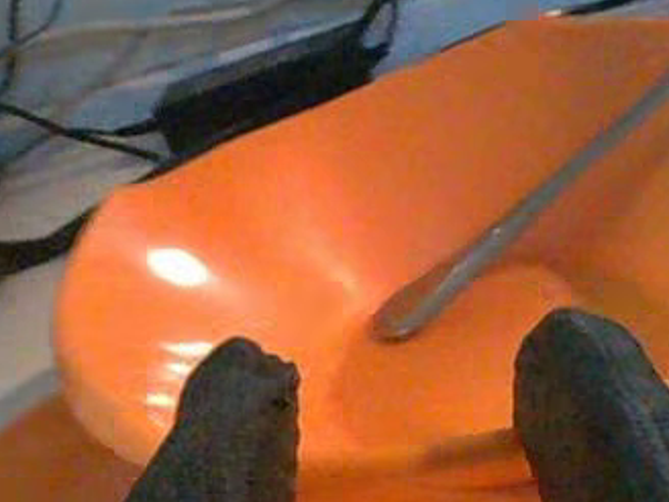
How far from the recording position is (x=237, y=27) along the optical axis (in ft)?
1.739

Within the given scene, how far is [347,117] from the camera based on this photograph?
267 mm

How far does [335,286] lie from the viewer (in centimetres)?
25.4

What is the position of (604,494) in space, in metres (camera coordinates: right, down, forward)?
(0.024, 0.022, 0.073)

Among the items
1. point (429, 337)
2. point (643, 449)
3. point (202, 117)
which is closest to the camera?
point (643, 449)

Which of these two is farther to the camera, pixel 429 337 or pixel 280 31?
pixel 280 31

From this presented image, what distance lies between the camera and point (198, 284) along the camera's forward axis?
236mm

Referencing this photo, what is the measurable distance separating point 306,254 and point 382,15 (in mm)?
289

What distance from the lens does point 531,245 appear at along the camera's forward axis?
0.243 m

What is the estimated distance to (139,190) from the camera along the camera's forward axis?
23.9 centimetres

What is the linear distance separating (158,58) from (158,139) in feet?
0.189

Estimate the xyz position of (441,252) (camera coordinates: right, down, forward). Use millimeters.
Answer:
(33, 1, 254)

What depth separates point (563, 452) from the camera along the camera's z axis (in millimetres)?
85

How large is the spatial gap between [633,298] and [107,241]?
0.138 meters

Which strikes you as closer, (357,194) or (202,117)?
(357,194)

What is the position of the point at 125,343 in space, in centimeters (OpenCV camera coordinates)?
(-5.1, 2.3, 20.3)

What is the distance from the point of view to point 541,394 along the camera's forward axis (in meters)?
0.094

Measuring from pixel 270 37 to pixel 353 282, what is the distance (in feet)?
1.023

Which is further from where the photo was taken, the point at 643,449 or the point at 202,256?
the point at 202,256

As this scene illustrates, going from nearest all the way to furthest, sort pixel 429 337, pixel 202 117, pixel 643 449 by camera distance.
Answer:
pixel 643 449 < pixel 429 337 < pixel 202 117

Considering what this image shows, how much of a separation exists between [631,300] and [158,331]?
4.74 inches

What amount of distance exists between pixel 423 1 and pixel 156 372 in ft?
1.205

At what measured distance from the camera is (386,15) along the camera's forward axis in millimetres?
506
